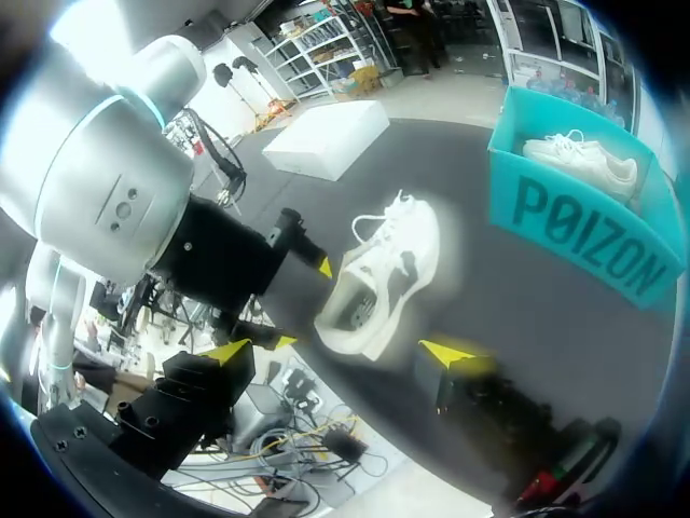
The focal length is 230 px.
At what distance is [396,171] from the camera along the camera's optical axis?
51.1 cm

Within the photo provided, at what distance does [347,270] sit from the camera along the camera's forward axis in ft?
0.96

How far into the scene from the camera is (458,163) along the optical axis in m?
0.43

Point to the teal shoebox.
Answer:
(582,231)

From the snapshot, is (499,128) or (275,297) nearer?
(499,128)

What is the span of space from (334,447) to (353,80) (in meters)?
3.70

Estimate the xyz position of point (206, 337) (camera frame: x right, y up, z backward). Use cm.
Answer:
(-120.2, -69.2, -176.3)

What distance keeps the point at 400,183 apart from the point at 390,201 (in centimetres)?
5.5

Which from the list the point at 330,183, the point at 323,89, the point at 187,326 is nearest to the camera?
the point at 330,183

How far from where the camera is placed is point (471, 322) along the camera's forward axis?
0.29 m

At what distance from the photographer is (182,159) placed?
0.10 metres

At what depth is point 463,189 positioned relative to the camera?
0.40 meters

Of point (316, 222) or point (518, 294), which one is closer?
point (518, 294)

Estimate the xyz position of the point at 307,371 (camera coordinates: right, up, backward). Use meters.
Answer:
(-0.149, -0.555, -1.051)

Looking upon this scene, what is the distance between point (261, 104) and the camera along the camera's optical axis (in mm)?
3763

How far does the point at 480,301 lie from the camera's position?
293 mm

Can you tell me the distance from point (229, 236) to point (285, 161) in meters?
0.66

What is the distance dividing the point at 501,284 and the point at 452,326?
105 mm

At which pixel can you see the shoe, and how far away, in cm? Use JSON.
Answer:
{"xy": [394, 264], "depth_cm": 30.7}
